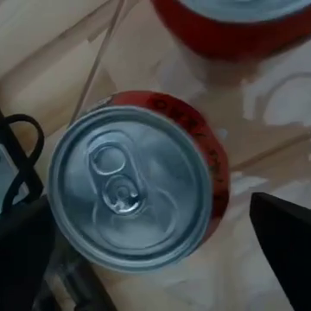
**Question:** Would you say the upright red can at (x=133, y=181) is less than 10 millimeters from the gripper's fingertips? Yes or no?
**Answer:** no

